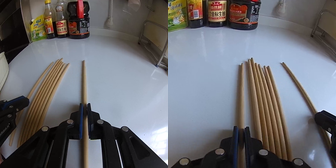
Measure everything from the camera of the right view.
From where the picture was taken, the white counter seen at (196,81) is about one hundred sixty-six millimetres away.
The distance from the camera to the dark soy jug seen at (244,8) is two hundred eighty-seven millimetres.
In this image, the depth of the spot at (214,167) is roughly fifty-three millimetres.
